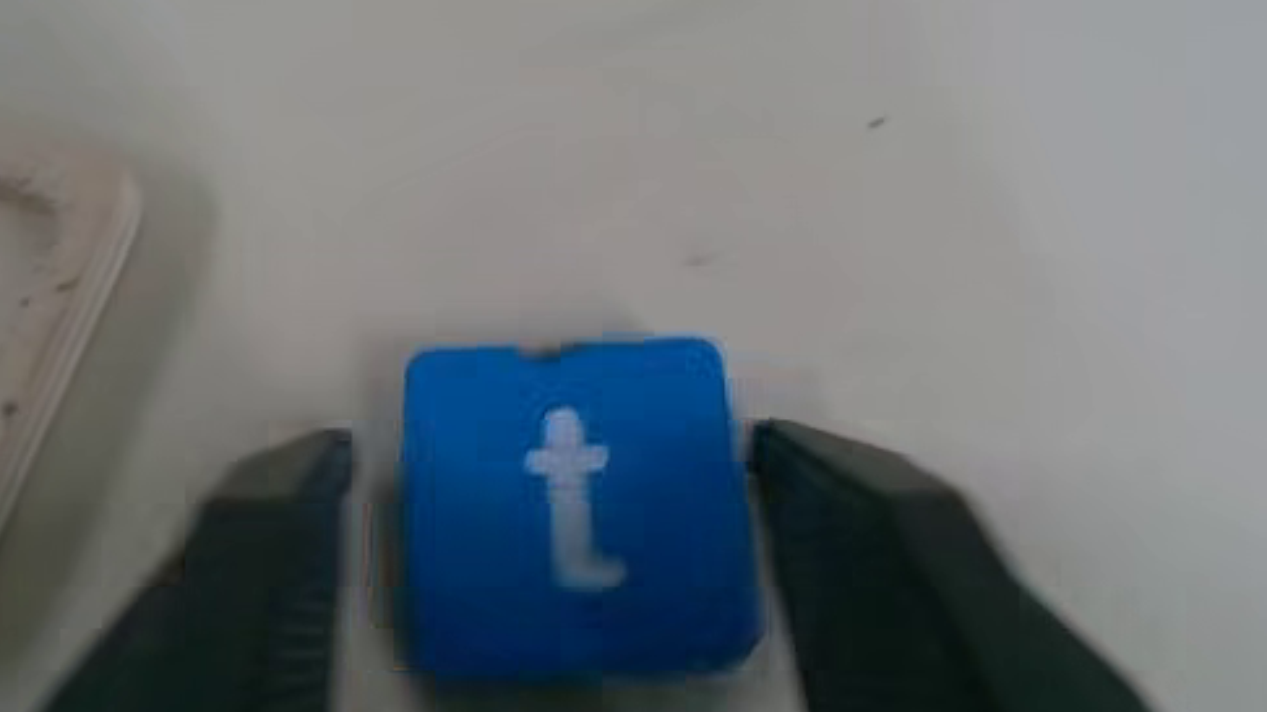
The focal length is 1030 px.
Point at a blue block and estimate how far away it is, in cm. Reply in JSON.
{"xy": [574, 481], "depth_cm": 9.7}
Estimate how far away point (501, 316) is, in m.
0.113
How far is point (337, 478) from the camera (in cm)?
9.6
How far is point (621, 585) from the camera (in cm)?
9.4
